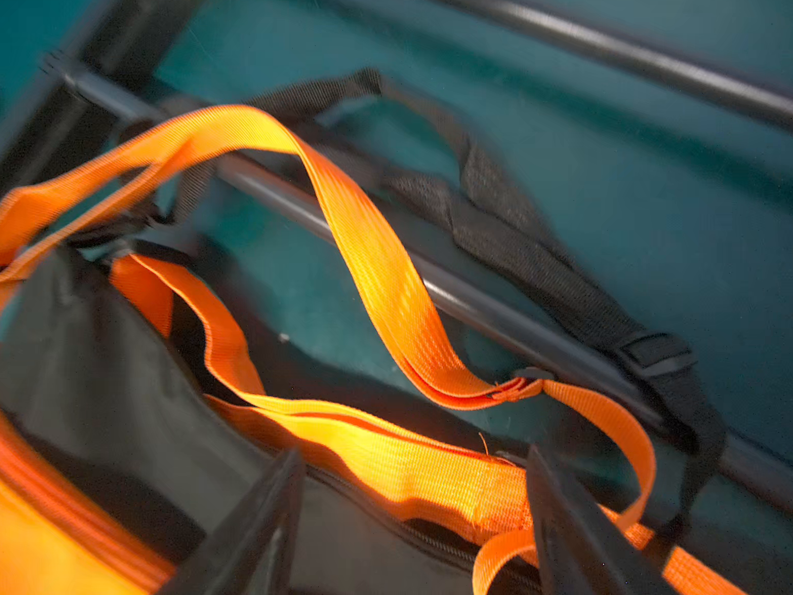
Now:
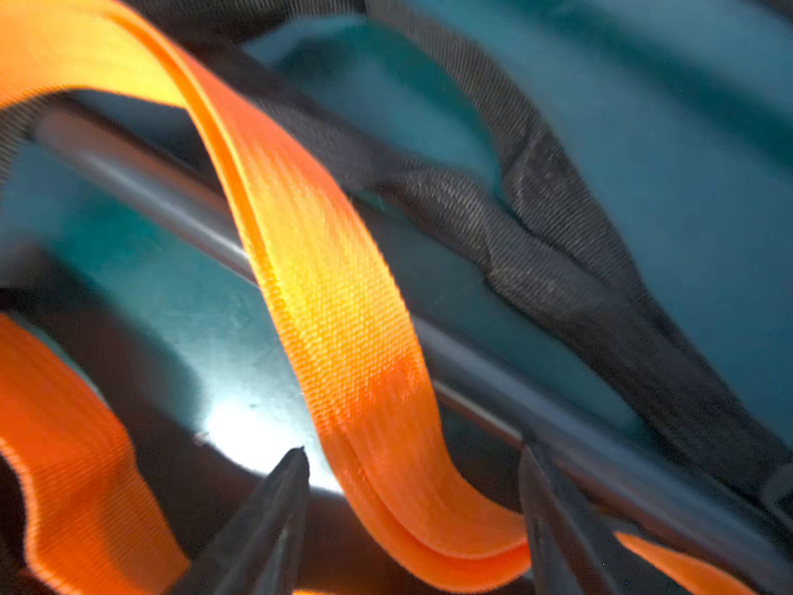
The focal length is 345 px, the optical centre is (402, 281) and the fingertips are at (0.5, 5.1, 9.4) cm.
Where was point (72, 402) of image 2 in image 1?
[219, 309]
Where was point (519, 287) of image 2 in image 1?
[470, 240]
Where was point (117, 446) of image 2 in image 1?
[239, 338]
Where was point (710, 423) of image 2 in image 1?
[599, 321]
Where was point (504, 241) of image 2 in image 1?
[461, 214]
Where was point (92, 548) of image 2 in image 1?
[229, 374]
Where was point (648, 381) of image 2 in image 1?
[556, 296]
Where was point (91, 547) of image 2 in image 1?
[229, 374]
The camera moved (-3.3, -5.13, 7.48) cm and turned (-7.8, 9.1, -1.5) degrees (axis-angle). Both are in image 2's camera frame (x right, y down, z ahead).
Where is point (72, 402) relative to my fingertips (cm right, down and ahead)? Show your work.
In image 1: (219, 309)
Lens distortion: small
Without the rotation = (219, 309) rotated by (7.8, -9.1, 1.5) degrees = (142, 256)
Parallax in y = 256 - 402 = -146 px
Pixels from centre = 256 - 281 = -25 px
Depth = (focal length * move down - pixels from centre * move ahead) / parallax = (345 * (-5.13) - (-25) * 7.48) / (-146) = (-1769.85 - (-187)) / (-146) = -1582.85 / (-146) = 10.8 cm
Right of the camera ~ -10.4 cm
Down from the camera ~ 3.6 cm
From the fingertips = (right, down, depth) - fingertips = (-10.4, 3.6, 10.8) - (0.5, 5.1, 9.4) = (-10.9, -1.5, 1.4) cm
Would the fingertips close on that exact spot? no
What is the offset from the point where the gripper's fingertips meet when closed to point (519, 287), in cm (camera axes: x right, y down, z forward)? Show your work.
In image 1: (470, 240)
Lens distortion: small
Without the rotation = (470, 240) rotated by (7.8, -9.1, 1.5) degrees = (417, 194)
Parallax in x = 417 - 519 = -102 px
Pixels from centre = 417 - 402 = 15 px
Depth = (focal length * move right - pixels from centre * move ahead) / parallax = (345 * (-3.3) - 15 * 7.48) / (-102) = (-1138.5 - 112.2) / (-102) = -1250.7 / (-102) = 12.3 cm
Right of the camera = (x - centre x) * depth / focal length = (519 - 402) * 12.3 / 345 = 4.2 cm
Down from the camera = (y - centre y) * depth / focal length = (287 - 281) * 12.3 / 345 = 0.2 cm
From the fingertips = (right, down, depth) - fingertips = (4.2, 0.2, 12.3) - (0.5, 5.1, 9.4) = (3.7, -4.9, 2.9) cm
Would the fingertips close on that exact spot? no
